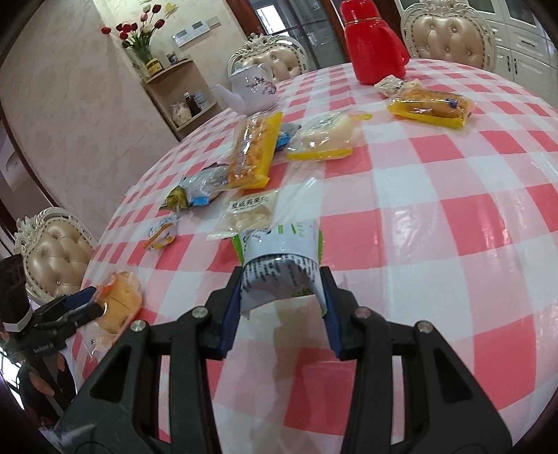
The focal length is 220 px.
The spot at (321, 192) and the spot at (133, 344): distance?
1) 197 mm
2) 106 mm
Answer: 1
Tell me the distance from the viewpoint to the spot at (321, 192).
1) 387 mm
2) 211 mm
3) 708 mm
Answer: 2
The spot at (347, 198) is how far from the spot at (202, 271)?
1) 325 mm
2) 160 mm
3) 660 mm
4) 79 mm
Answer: 2
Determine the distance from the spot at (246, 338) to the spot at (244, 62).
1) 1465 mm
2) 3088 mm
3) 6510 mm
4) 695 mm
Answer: 1
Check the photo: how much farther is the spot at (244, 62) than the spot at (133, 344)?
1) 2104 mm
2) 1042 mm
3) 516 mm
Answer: 2
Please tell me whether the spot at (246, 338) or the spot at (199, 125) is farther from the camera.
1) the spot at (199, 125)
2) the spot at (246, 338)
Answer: 1
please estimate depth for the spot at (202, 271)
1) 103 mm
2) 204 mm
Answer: 2
